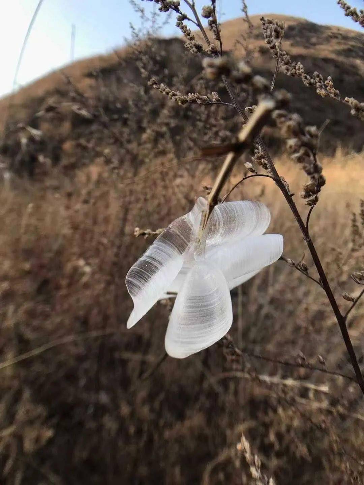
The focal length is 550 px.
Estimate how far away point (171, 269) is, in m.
0.178
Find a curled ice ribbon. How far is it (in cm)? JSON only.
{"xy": [203, 271], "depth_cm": 18.0}
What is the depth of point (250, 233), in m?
0.193
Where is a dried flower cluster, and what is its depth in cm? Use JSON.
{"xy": [185, 97], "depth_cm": 21.6}
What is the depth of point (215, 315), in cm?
17.6
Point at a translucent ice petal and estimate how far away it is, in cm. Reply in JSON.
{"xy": [160, 263], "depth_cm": 17.9}
